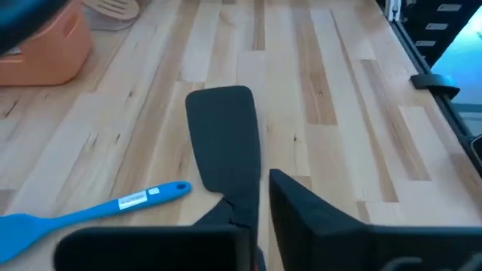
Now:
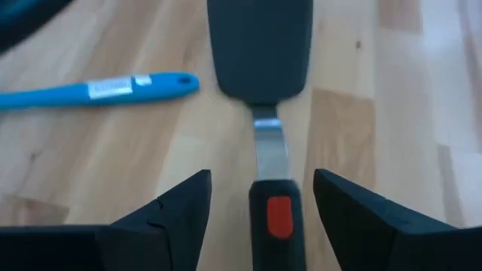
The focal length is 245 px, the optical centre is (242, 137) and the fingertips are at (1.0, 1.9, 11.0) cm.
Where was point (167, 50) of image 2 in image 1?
[166, 166]
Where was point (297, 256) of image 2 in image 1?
out of view
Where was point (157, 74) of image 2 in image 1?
[162, 185]
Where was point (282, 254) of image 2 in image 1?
out of view
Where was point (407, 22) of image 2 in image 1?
[326, 119]
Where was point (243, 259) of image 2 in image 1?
out of view
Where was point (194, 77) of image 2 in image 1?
[187, 182]
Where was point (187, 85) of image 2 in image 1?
[183, 189]
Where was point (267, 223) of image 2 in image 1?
out of view
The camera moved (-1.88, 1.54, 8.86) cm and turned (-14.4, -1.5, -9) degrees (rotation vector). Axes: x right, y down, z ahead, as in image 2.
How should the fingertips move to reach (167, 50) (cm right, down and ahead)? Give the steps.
Match in image 1: (166, 166)
Lens distortion: small
With the camera's turn undone = (166, 166) rotated by (14.4, 1.5, 9) degrees = (174, 93)
Parallax in y = 93 - 50 = 43 px
Pixels from centre = 93 - 137 = -44 px
Depth = (focal length * move down - pixels from centre * move ahead) / parallax = (245 * 1.54 - (-44) * 8.86) / 43 = (377.3 - (-389.84)) / 43 = 767.14 / 43 = 17.8 cm
Right of the camera = (x - centre x) * depth / focal length = (167 - 242) * 17.8 / 245 = -5.4 cm
Down from the camera = (y - centre y) * depth / focal length = (50 - 137) * 17.8 / 245 = -6.3 cm
Offset = (right, down, depth) - fingertips = (-5.4, -6.3, 17.8) - (1.0, 1.9, 11.0) = (-6.4, -8.2, 6.8) cm
Between the fingers? no
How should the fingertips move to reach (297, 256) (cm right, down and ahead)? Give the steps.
Match in image 1: out of view, so can't triangulate
Depth ~ 11.1 cm
Right of the camera = (x - centre x) * depth / focal length = (297 - 242) * 11.1 / 245 = 2.5 cm
Down from the camera = (y - centre y) * depth / focal length = (256 - 137) * 11.1 / 245 = 5.4 cm
Offset = (right, down, depth) - fingertips = (2.5, 5.4, 11.1) - (1.0, 1.9, 11.0) = (1.5, 3.5, 0.1) cm
Between the fingers? no
